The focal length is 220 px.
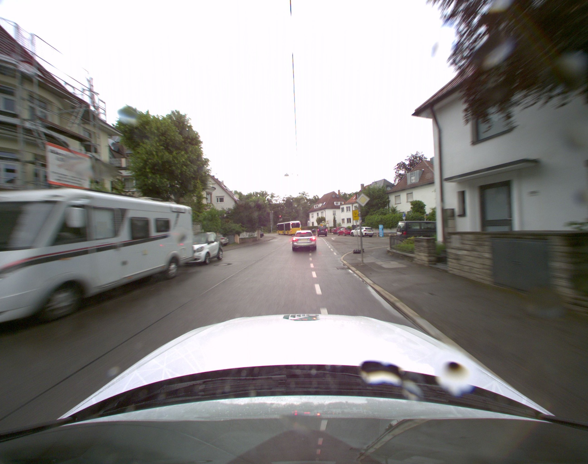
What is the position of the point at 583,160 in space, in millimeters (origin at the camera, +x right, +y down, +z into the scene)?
(7418, -1811, 5720)

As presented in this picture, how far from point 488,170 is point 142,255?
1094 centimetres

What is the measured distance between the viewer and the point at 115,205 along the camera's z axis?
532 cm

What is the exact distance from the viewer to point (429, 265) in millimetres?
7679

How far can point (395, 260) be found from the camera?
380 inches

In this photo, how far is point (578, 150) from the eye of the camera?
19.0 feet

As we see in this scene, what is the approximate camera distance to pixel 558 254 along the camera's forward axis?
3.75 meters

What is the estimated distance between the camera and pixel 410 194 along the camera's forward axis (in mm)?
36677

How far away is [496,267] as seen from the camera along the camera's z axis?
16.5 ft

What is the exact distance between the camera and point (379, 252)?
12.9 meters

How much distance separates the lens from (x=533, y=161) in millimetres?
6506

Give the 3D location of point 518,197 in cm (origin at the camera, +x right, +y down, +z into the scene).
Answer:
(697, -105, 698)

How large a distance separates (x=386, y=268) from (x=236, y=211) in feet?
89.5

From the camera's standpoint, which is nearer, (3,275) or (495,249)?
(3,275)

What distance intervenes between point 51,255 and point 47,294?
2.17 feet

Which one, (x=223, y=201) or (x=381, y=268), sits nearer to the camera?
(x=381, y=268)

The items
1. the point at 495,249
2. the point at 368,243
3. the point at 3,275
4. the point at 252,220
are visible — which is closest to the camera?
the point at 3,275

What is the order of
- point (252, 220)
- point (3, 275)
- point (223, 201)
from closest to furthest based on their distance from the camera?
point (3, 275)
point (252, 220)
point (223, 201)

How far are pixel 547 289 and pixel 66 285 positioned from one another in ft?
29.0

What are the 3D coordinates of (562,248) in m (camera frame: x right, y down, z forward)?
(4.44, 0.30, 3.69)

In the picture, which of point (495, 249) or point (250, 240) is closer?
point (495, 249)

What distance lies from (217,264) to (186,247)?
107 inches

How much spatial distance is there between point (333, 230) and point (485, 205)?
4313 centimetres
